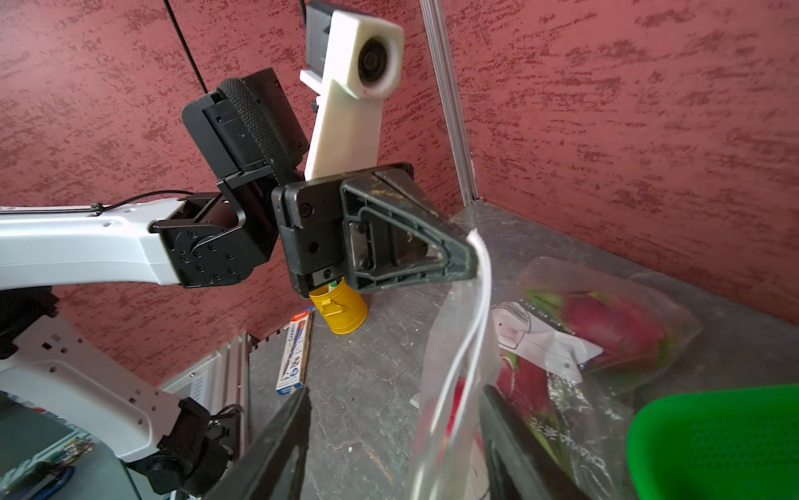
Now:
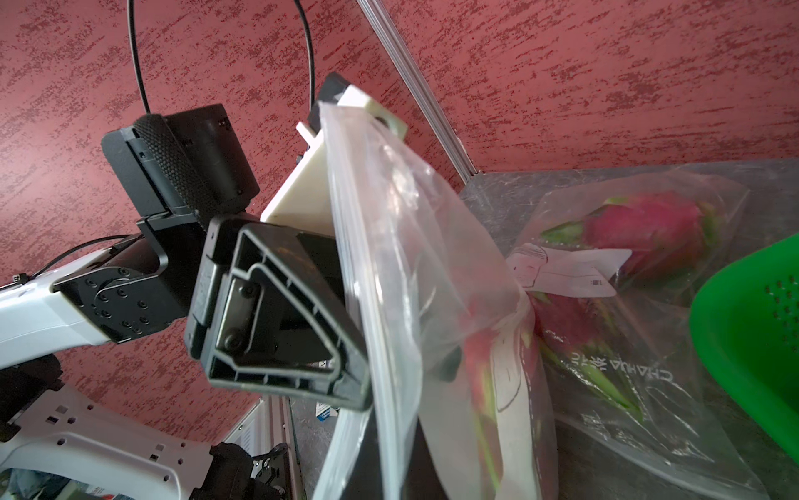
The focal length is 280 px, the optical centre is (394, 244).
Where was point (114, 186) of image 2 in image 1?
[115, 103]
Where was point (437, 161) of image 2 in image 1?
[446, 175]
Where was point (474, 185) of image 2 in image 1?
[473, 211]
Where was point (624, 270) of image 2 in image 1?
[591, 363]
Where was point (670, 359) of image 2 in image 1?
[606, 446]
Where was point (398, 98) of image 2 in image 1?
[429, 104]
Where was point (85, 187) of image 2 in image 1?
[82, 94]
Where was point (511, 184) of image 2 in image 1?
[508, 226]
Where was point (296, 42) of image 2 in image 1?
hidden
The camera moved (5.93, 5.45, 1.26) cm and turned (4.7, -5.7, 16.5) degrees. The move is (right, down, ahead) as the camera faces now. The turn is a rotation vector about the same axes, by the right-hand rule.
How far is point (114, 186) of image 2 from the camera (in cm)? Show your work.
Match in image 1: (115, 103)
Lens distortion: small, but non-square pixels can throw off triangulation
Depth ≈ 51.7 cm
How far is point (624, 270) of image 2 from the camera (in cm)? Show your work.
Match in image 1: (591, 363)
Lens distortion: small, but non-square pixels can throw off triangulation
Depth ≈ 27.6 cm
